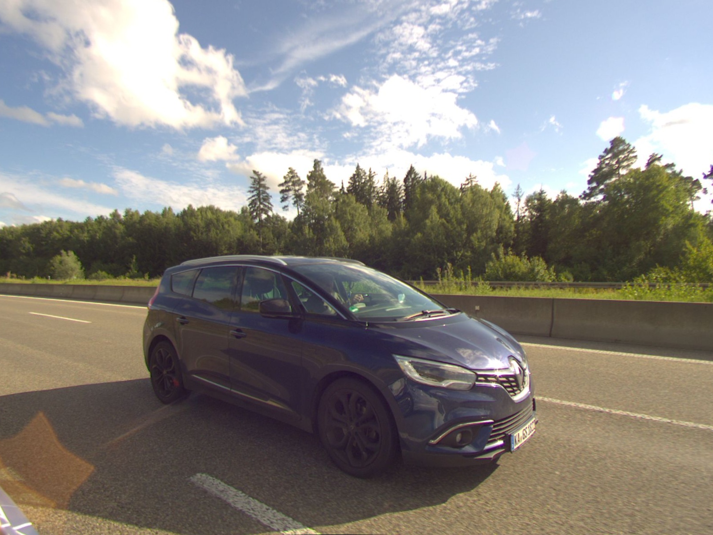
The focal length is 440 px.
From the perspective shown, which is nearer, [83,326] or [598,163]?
[83,326]

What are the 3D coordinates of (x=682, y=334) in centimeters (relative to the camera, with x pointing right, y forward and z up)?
(587, 827, -117)

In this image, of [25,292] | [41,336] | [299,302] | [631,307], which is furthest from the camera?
[25,292]

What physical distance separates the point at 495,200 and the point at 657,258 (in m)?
18.3

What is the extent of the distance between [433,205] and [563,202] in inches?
680

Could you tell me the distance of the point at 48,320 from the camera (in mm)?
13978

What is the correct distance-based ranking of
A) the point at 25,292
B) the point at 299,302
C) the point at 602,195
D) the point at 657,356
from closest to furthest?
the point at 299,302, the point at 657,356, the point at 25,292, the point at 602,195

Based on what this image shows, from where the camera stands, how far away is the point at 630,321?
8.87 metres

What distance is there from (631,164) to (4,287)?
67.8 meters

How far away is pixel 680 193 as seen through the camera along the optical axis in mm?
51735

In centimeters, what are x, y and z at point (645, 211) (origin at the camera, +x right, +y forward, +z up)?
(3258, 5149, 612)

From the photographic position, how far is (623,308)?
29.4ft

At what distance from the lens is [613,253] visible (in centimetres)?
5131

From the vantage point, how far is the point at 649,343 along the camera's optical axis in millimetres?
8514

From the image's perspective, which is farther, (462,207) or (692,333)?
(462,207)

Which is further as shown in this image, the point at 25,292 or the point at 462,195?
the point at 462,195

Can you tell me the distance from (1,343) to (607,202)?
58.0m

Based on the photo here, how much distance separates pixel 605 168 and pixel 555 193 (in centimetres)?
656

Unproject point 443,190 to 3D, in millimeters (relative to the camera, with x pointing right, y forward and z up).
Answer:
(12922, 67225, 11190)

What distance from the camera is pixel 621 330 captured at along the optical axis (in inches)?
349

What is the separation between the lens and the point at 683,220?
48.2m

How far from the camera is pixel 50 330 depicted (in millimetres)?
11641

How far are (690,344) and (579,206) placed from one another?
53.7 meters
